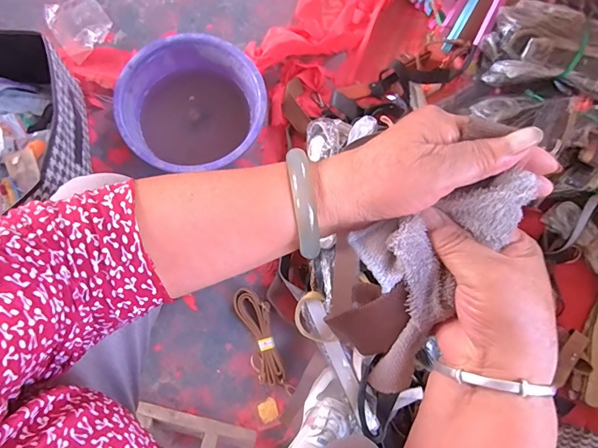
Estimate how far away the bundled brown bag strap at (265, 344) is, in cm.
76.4
